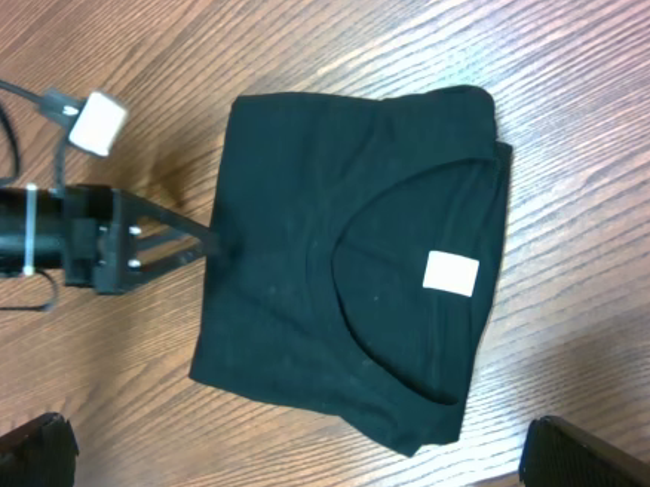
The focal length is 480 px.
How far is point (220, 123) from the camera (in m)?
0.430
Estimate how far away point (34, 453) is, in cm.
8.1
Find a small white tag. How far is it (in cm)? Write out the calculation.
Pixel: (453, 267)
Edges: (425, 267), (475, 278)
Apparent span = √((475 − 425)² + (278 − 267)²) = 51 px
True span ≈ 3.5 cm
Depth = focal length × true span / apparent span = 480 × 3.5 / 51 = 32.9 cm
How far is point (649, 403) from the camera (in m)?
0.320
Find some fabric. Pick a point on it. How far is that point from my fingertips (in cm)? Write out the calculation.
Where the fingertips would meet: pixel (297, 440), depth ≈ 9.5 cm
Fabric: pixel (364, 183), depth ≈ 35.2 cm
Forward = object depth − fingertip depth = 35.2 − 9.5 = 25.7 cm
Right of the fingertips ≈ 4.8 cm
Down from the fingertips ≈ -9.4 cm
Distance = √(forward² + right² + down²) = √(25.7² + 4.8² + (-9.4)²) = 27.8 cm
